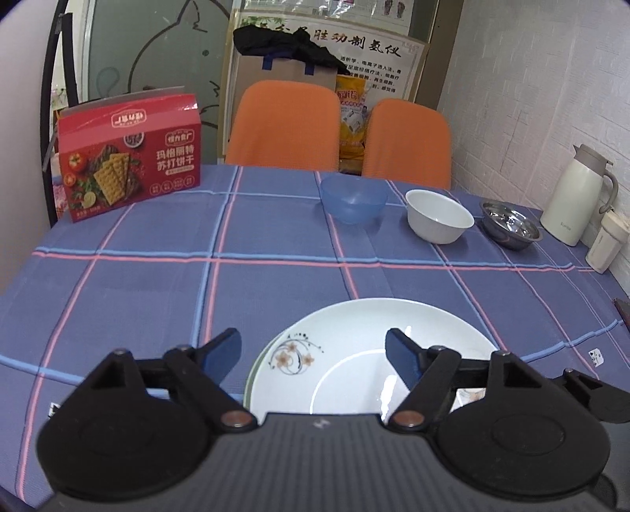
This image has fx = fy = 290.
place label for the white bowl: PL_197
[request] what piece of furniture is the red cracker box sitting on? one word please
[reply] table
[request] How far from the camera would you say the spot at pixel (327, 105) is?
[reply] Somewhere near 84.7 cm.
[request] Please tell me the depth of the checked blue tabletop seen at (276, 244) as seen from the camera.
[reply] 34.7 cm from the camera.
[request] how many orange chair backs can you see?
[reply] there are two orange chair backs.
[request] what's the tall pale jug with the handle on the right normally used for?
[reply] keeping drinks hot and pouring them
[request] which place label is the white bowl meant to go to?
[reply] the white bowl should go to PL_197.
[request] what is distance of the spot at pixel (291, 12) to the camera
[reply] Its depth is about 94.6 cm.
